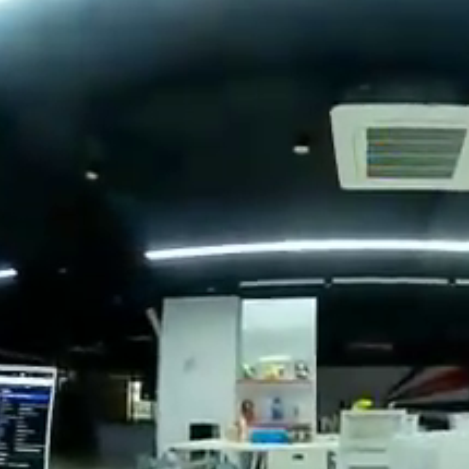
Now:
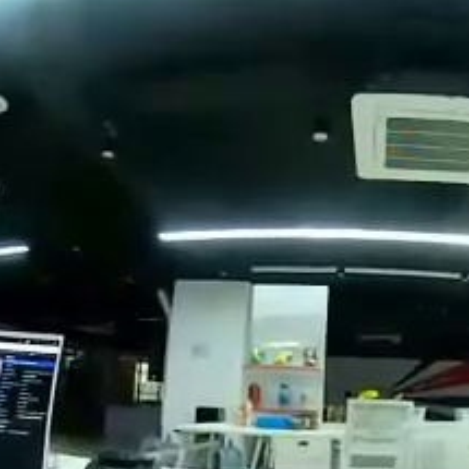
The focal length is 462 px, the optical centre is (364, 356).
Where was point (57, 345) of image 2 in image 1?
[51, 377]
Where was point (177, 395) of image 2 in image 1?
[171, 413]
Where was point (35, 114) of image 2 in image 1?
[18, 137]
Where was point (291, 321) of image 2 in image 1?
[281, 335]
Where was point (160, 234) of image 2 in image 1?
[147, 253]
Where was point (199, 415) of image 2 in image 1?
[193, 432]
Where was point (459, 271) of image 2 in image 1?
[446, 277]
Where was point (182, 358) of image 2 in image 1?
[174, 376]
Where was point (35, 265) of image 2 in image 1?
[24, 287]
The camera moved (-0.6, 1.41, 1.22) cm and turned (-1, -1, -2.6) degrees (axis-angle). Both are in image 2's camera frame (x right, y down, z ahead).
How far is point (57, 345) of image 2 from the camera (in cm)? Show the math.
In image 1: (51, 377)
Lens distortion: too large to triangulate
Depth by eye ~ 51.1 cm
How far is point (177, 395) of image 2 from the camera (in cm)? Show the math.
In image 1: (171, 413)
Lens distortion: too large to triangulate
Depth by eye ~ 527.7 cm
